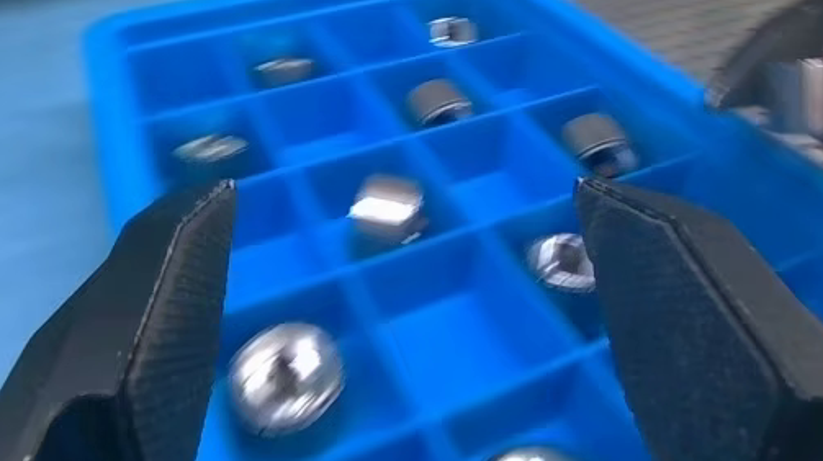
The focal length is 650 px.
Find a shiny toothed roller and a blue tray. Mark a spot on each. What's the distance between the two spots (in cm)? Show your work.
Shiny toothed roller: at (288, 373), depth: about 19.1 cm
Blue tray: at (473, 365), depth: about 21.1 cm
Offset in the image plane: about 6.0 cm
Depth offset = 21.1 - 19.1 = 2.0 cm
Straight-line distance = sqrt(offset in the image plane^2 + depth offset^2) = sqrt(6.0^2 + 2.0^2) = 6.3 cm
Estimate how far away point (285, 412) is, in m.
0.18
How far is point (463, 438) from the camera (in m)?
0.18
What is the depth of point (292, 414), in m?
0.18
